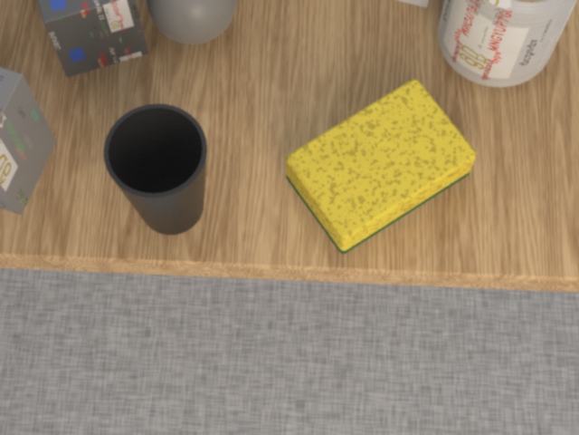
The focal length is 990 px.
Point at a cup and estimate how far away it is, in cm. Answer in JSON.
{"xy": [159, 165], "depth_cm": 70.2}
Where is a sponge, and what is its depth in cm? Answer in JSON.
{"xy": [379, 165], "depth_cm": 69.0}
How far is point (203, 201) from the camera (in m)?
0.694
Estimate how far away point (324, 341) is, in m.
1.371
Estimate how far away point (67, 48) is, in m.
0.719
